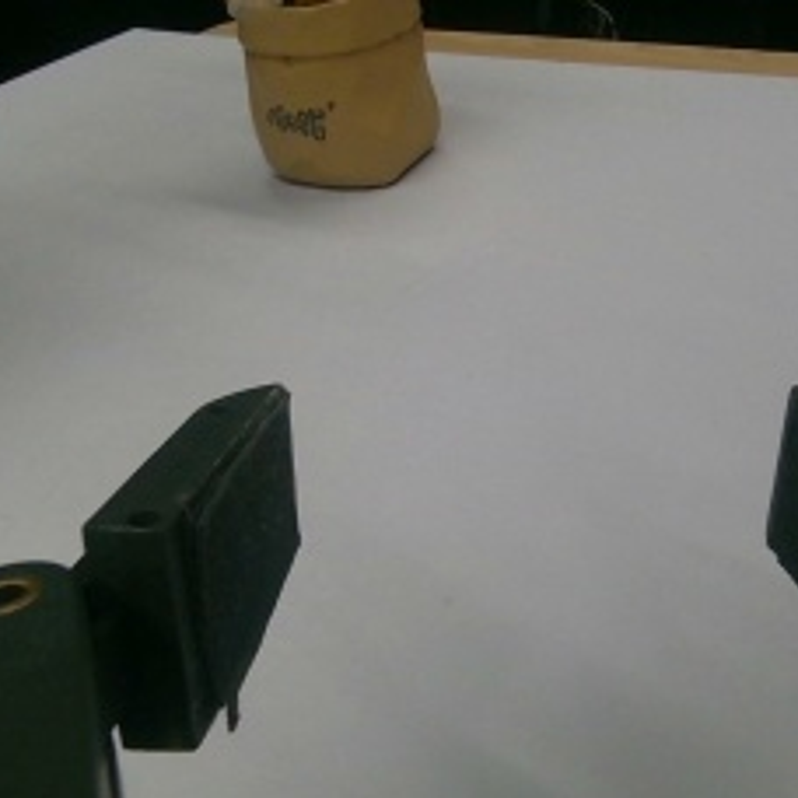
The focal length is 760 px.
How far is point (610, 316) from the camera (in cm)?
24.3
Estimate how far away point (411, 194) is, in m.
0.328
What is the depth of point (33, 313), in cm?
29.8
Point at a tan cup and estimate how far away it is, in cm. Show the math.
Position in the image: (344, 106)
Edge pixels: (249, 102), (430, 84)
Apparent size = sqrt((430 - 249)^2 + (102 - 84)^2) = 182 px
True size: about 7.9 cm
Depth = focal length * true size / apparent size = 760 * 7.9 / 182 = 33.0 cm
